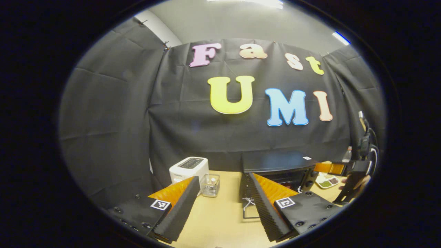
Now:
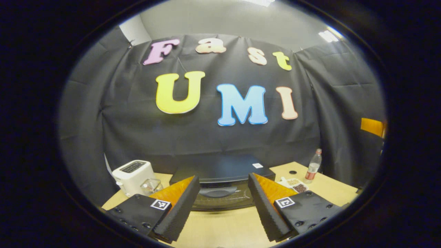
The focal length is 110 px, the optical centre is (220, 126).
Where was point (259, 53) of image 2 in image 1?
[295, 59]
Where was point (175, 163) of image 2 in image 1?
[228, 159]
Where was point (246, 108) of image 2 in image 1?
[291, 110]
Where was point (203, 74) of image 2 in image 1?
[253, 79]
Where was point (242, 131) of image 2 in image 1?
[287, 131]
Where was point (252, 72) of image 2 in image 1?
[292, 77]
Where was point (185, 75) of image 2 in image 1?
[236, 78]
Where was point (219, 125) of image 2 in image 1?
[268, 125]
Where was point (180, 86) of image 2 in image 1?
[232, 89]
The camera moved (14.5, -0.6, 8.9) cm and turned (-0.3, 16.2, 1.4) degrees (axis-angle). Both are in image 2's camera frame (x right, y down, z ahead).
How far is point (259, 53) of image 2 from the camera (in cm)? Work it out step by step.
In image 1: (295, 59)
Lens distortion: too large to triangulate
Depth by eye ≈ 87.4 cm
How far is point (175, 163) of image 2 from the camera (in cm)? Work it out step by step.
In image 1: (228, 159)
Lens distortion: too large to triangulate
Depth by eye ≈ 71.3 cm
